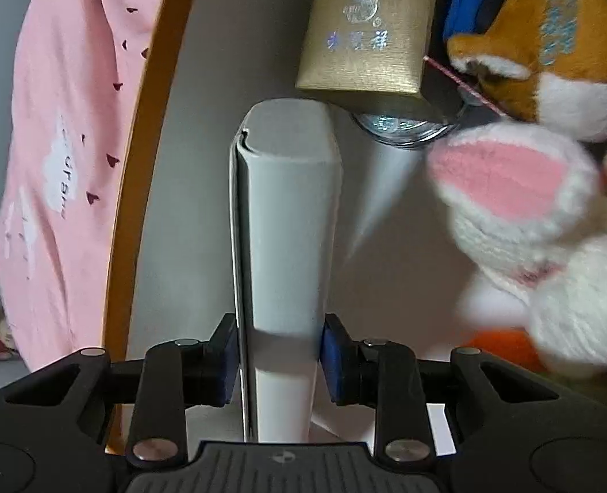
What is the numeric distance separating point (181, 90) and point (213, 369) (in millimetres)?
103

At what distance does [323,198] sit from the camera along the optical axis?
3.81 inches

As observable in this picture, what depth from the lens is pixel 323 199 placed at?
97 mm

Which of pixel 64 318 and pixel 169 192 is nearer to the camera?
pixel 169 192

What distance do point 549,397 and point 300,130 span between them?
0.084 meters

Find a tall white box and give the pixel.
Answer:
(287, 230)

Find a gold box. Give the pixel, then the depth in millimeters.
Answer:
(370, 29), 135 millimeters

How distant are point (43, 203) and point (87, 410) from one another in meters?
0.568

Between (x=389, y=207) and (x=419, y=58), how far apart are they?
8.0 centimetres

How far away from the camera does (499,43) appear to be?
102mm

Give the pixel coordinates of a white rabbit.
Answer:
(540, 213)

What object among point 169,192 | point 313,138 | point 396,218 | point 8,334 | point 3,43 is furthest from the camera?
point 8,334

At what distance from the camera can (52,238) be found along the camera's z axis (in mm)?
521

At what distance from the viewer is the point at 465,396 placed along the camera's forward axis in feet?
0.268

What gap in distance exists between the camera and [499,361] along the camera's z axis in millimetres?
90

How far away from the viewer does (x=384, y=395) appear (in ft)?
0.268

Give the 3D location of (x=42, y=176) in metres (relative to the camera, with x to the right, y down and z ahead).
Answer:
(-0.363, -0.095, 0.513)

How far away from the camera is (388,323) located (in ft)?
0.639

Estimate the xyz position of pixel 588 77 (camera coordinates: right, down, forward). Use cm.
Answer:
(7.5, -4.2, 8.7)

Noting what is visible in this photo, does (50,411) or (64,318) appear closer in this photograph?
(50,411)
